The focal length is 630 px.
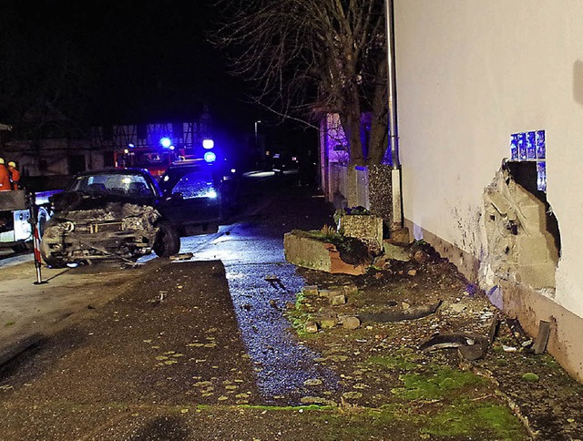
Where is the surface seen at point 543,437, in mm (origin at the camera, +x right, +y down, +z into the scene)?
(1564, 1349, 3883)

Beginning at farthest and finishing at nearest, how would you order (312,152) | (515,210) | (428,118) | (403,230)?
(312,152) → (403,230) → (428,118) → (515,210)

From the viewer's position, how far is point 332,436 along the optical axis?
4.21 metres

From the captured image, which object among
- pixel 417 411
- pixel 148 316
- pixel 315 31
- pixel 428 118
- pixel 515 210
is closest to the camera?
pixel 417 411

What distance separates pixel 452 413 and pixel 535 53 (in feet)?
9.74

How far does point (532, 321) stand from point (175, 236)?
7.80 m

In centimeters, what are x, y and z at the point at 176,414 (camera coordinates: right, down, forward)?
(-86, 145, 468)

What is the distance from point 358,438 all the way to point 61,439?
2.07m

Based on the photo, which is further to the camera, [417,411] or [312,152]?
[312,152]

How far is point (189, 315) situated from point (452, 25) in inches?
190

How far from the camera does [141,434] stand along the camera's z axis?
4.38m

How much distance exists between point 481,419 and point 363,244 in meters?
6.03

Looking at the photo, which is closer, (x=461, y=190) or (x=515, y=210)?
(x=515, y=210)

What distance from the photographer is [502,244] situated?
562cm

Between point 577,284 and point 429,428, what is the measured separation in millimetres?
1515

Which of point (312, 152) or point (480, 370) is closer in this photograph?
point (480, 370)

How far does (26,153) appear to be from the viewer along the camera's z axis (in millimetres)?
47219

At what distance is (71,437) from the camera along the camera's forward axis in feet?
14.4

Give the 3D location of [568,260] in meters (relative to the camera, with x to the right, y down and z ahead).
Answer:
(2.09, 0.30, 4.70)

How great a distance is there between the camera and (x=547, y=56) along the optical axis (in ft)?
16.1

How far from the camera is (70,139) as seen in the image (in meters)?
47.9

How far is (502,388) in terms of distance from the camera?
183 inches

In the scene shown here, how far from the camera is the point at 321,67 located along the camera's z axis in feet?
55.5
